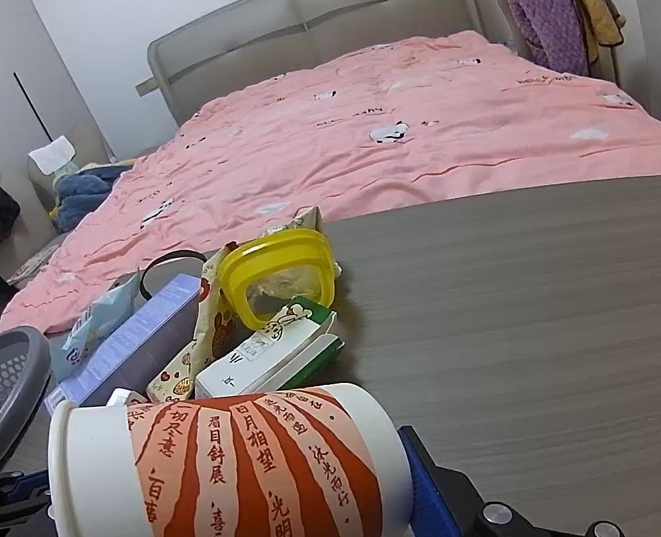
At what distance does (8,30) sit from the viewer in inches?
65.32

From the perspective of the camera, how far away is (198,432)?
82 millimetres

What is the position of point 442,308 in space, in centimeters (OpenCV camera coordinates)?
(6.8, 2.3, 23.8)

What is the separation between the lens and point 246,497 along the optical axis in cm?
7.2

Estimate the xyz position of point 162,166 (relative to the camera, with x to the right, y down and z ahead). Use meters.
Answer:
(-0.589, -0.381, 1.343)

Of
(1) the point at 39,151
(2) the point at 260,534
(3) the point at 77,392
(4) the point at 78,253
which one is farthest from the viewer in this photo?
(1) the point at 39,151

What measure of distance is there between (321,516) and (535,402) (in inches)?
5.27

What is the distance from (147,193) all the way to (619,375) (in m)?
1.27

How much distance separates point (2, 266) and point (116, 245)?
1.08 meters

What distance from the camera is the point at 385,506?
0.09 m

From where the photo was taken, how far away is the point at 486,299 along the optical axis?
232 mm

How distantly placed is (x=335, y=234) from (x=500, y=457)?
23.7cm

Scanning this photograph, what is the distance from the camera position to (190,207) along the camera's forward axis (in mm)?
828

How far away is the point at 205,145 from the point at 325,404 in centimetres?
142.8

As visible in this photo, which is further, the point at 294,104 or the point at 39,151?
the point at 39,151

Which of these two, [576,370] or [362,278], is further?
[362,278]

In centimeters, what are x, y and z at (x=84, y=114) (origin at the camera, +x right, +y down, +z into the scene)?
(-167.9, -117.3, 236.3)

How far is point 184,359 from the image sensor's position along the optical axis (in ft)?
0.83

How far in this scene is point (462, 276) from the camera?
0.841 feet

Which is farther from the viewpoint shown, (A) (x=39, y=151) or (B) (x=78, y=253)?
(A) (x=39, y=151)

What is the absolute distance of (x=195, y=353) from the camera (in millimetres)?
229

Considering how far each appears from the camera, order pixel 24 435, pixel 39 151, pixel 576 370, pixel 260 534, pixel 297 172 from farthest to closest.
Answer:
pixel 39 151 → pixel 297 172 → pixel 24 435 → pixel 576 370 → pixel 260 534

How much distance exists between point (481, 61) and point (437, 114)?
2.384 feet
